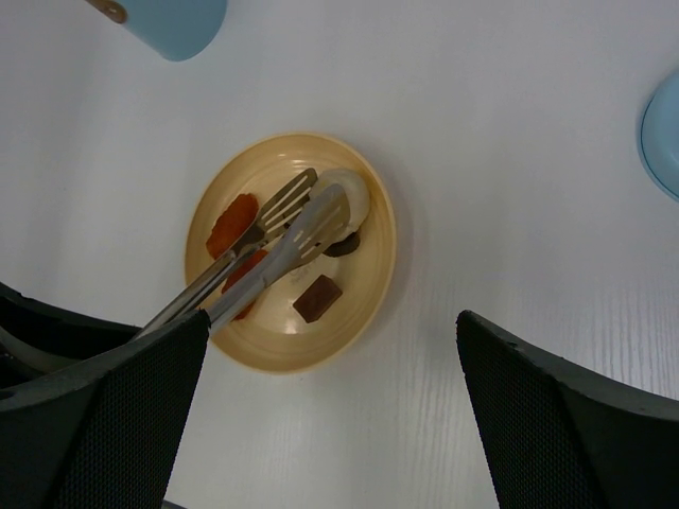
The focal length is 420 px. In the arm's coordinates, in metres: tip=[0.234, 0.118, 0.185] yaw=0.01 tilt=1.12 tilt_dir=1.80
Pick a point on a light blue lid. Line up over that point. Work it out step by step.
Light blue lid: pixel (659, 137)
Spot straight below the gripper: (428, 330)
Gap right in the picture ≈ 0.150 m
Gap up in the picture ≈ 0.115 m
Picture right, in the arm's axes = (cos(yaw), sin(yaw)) = (cos(0.01), sin(0.01)) = (1.000, 0.010)
Picture up, in the arm's axes = (-sin(yaw), cos(yaw)) = (-0.010, 1.000)
Move = gap right · picture right + gap up · picture up = 0.150 · (1.000, 0.010) + 0.115 · (-0.010, 1.000) = (0.149, 0.117) m
Target = tip + move = (0.234, 0.118) + (0.149, 0.117) = (0.383, 0.235) m
Distance to move = √(0.149² + 0.117²) = 0.189 m
Lined up to begin with (within 0.02 m)? 0.189 ≥ 0.02, so no
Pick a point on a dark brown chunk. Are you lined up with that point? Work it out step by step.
Dark brown chunk: pixel (324, 292)
Spot straight below the gripper: (428, 330)
Gap right in the picture ≈ -0.076 m
Gap up in the picture ≈ 0.029 m
Picture right, in the arm's axes = (cos(yaw), sin(yaw)) = (cos(0.01), sin(0.01)) = (1.000, 0.010)
Picture up, in the arm's axes = (-sin(yaw), cos(yaw)) = (-0.010, 1.000)
Move = gap right · picture right + gap up · picture up = -0.076 · (1.000, 0.010) + 0.029 · (-0.010, 1.000) = (-0.076, 0.028) m
Target = tip + move = (0.234, 0.118) + (-0.076, 0.028) = (0.158, 0.146) m
Distance to move = √((-0.076)² + 0.028²) = 0.081 m
Lined up (within 0.02 m)? 0.081 ≥ 0.02, so no
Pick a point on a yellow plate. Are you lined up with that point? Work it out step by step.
Yellow plate: pixel (274, 341)
Spot straight below the gripper: (428, 330)
Gap right in the picture ≈ -0.128 m
Gap up in the picture ≈ -0.009 m
Picture right, in the arm's axes = (cos(yaw), sin(yaw)) = (cos(0.01), sin(0.01)) = (1.000, 0.010)
Picture up, in the arm's axes = (-sin(yaw), cos(yaw)) = (-0.010, 1.000)
Move = gap right · picture right + gap up · picture up = -0.128 · (1.000, 0.010) + (-0.009) · (-0.010, 1.000) = (-0.128, -0.010) m
Target = tip + move = (0.234, 0.118) + (-0.128, -0.010) = (0.106, 0.108) m
Distance to move = √((-0.128)² + (-0.010)²) = 0.128 m
Lined up (within 0.02 m)? 0.128 ≥ 0.02, so no
